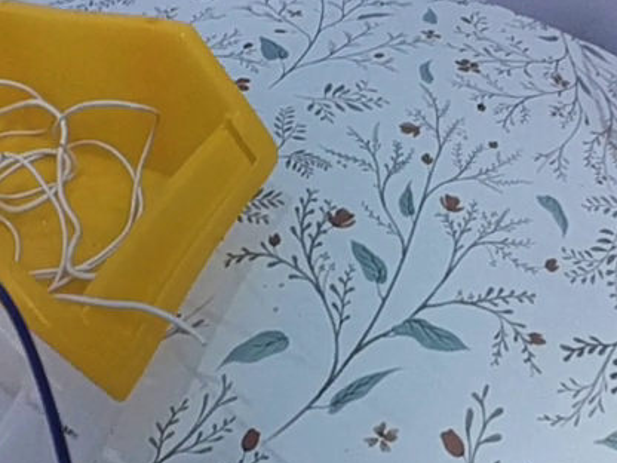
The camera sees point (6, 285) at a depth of 4.4 in.
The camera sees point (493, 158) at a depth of 10.4 in.
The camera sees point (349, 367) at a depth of 7.0 in.
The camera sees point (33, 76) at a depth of 8.2 in.
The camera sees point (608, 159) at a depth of 11.0 in.
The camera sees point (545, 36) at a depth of 15.2 in.
